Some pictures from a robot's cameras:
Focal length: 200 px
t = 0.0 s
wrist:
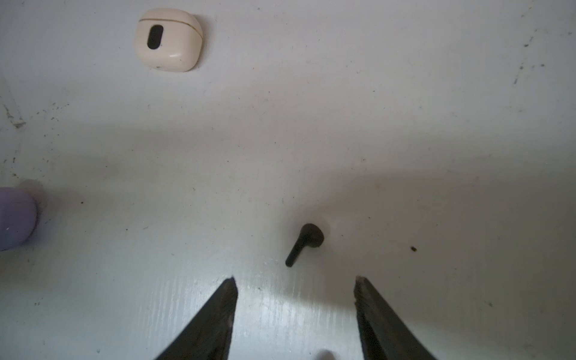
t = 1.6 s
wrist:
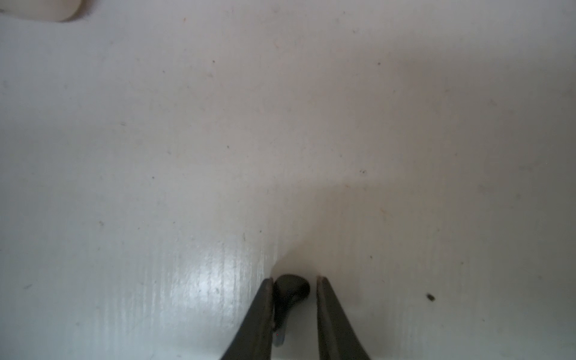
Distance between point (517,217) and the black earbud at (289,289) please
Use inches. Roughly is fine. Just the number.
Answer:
4
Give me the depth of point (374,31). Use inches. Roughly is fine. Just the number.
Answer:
4
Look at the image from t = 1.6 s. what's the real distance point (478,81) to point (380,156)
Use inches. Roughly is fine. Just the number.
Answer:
2
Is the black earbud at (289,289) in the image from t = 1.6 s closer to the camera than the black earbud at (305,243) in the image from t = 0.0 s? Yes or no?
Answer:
yes
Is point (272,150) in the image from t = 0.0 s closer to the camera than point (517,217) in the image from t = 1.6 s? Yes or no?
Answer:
no
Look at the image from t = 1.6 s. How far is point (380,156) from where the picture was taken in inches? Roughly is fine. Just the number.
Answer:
4
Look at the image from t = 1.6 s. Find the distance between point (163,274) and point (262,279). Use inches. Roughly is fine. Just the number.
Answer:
2
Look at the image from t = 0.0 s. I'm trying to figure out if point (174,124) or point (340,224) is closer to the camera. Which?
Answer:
point (340,224)
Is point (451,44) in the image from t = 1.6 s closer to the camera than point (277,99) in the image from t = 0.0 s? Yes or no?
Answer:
yes
